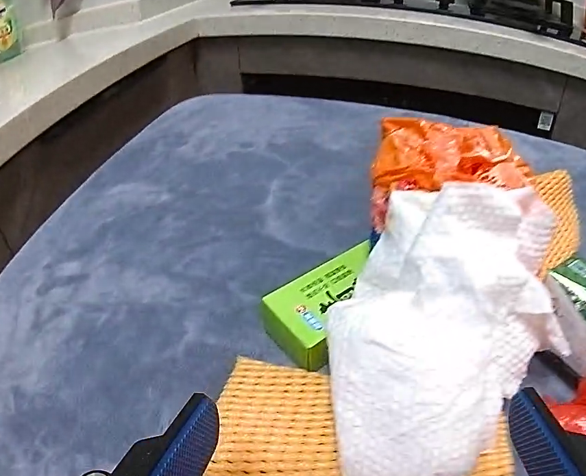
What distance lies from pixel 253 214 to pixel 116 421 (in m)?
0.177

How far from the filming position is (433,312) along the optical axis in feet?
0.505

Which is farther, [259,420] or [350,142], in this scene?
[350,142]

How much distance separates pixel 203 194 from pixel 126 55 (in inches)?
14.53

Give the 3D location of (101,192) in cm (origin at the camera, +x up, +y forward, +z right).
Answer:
(4.4, 35.7, -17.7)

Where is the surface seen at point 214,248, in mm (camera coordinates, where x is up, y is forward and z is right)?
(-6, 289, -55)

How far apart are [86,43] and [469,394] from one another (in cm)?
80.4

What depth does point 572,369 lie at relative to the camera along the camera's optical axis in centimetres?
19.3

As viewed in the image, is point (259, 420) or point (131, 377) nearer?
point (259, 420)

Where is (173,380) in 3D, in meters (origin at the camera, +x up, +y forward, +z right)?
(-0.074, 0.210, -0.066)

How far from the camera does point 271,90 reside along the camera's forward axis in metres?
0.777

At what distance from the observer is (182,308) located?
0.248 meters

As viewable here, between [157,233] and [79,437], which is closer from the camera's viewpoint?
[79,437]

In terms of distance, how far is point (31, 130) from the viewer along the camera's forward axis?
42.3cm

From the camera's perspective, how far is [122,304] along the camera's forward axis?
9.97 inches

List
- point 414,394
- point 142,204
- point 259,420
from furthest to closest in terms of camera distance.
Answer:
point 142,204, point 259,420, point 414,394

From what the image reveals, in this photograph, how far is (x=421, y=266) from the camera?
0.158 m

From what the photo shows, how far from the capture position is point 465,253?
158mm

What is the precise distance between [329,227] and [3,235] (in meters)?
0.396

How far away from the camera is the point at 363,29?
64.0cm

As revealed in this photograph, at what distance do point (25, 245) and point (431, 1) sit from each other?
0.834 metres

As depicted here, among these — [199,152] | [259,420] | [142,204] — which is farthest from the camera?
[199,152]

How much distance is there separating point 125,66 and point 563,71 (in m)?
0.690
